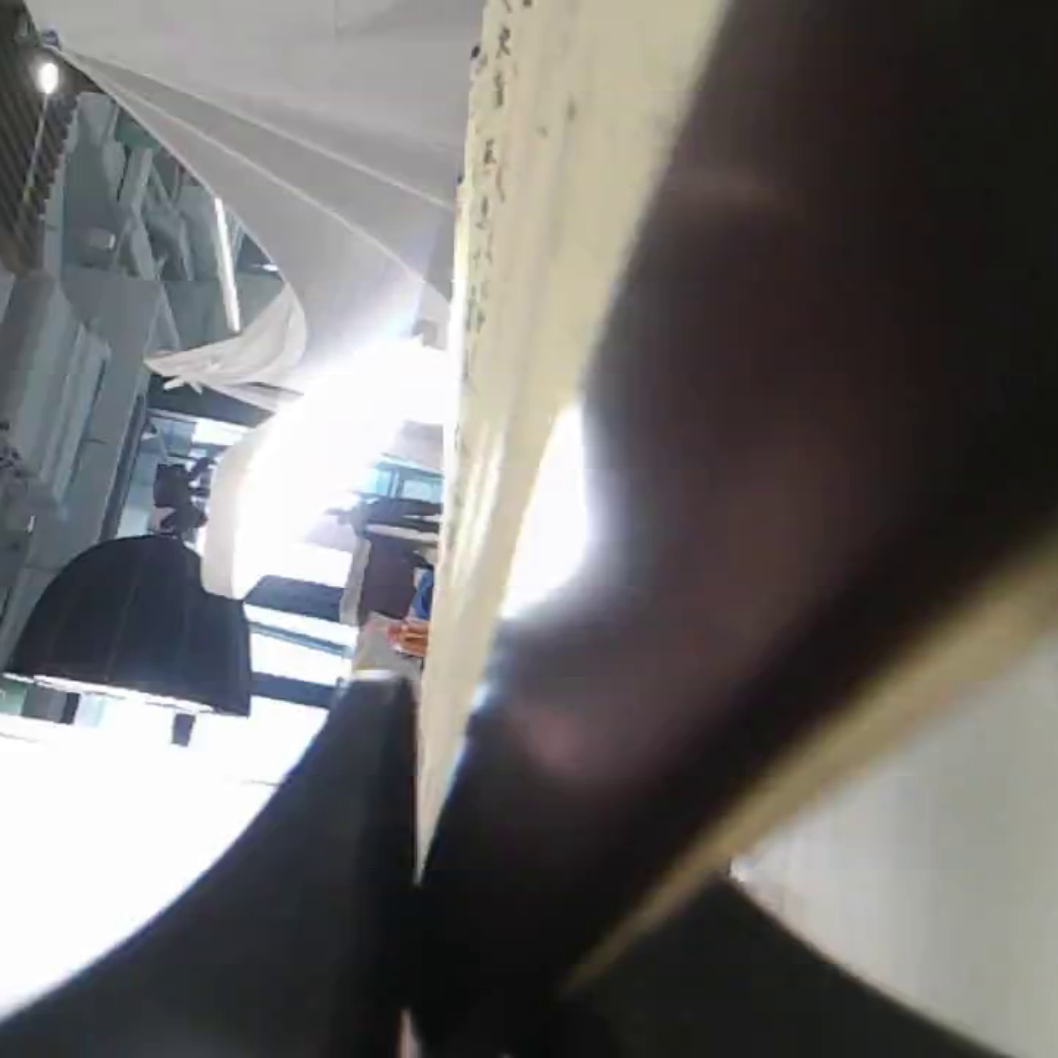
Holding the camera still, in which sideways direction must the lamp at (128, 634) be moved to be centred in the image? right
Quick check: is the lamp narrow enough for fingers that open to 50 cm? no
